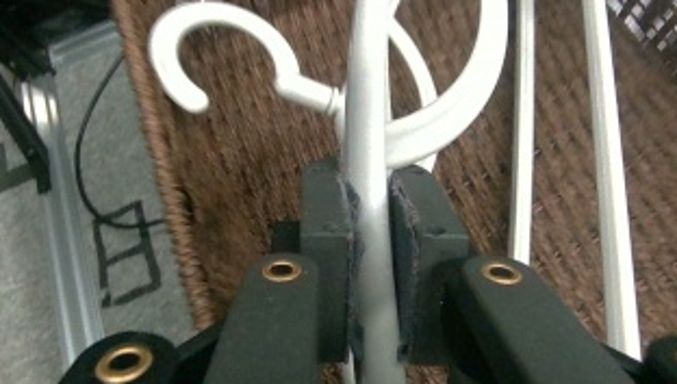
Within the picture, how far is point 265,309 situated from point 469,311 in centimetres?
2.9

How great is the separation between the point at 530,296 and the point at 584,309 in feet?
0.65

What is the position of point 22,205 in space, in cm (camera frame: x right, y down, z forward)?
(-73.9, 3.1, 107.1)

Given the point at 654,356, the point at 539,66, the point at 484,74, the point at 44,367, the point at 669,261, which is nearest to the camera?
the point at 654,356

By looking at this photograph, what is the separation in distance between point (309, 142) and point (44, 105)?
116.7cm

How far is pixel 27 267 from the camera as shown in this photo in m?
1.01

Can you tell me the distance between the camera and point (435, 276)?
0.08 m

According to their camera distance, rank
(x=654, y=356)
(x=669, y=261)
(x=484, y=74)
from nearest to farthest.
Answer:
1. (x=654, y=356)
2. (x=484, y=74)
3. (x=669, y=261)

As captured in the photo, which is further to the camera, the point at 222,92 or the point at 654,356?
the point at 222,92

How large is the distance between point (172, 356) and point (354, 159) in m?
0.05

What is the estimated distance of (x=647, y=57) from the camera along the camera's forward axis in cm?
27.4

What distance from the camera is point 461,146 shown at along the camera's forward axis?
0.895 ft

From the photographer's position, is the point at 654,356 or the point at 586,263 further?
the point at 586,263

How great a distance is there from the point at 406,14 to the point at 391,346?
0.865 feet

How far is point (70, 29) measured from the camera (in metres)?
1.21

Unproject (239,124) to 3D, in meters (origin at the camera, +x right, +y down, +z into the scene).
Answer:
(-0.060, -0.041, 0.284)

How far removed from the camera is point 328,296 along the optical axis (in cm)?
8.1

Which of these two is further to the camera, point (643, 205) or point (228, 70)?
point (228, 70)

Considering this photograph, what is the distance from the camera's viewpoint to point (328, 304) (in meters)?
0.08

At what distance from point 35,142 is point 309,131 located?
107.6cm

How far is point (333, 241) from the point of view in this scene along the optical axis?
80 millimetres

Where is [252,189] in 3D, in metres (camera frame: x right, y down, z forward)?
(-0.049, -0.001, 0.269)

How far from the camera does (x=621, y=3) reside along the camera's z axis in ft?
0.92
